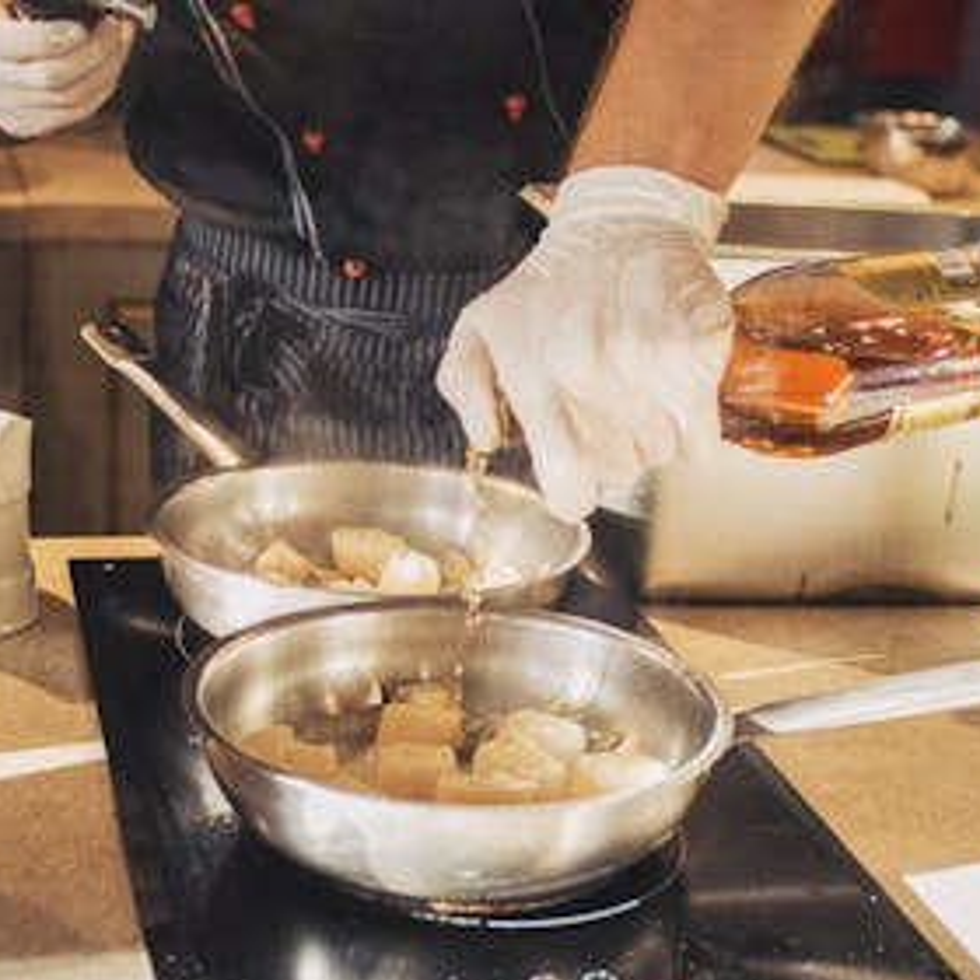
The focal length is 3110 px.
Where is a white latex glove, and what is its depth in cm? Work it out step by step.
Position in the image: (600, 337)
Opposite edges: (537, 481), (673, 176)
Size in pixels = sqrt((673 - 537)^2 + (481 - 176)^2) = 334 px
Physical size: about 15.1 cm
Distance = focal length * physical size / size in pixels = 3110 * 15.1 / 334 = 140.6 cm
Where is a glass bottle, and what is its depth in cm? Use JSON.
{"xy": [897, 344], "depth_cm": 142.2}
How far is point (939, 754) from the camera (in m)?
1.494
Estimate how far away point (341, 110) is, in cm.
190.5
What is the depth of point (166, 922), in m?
1.275
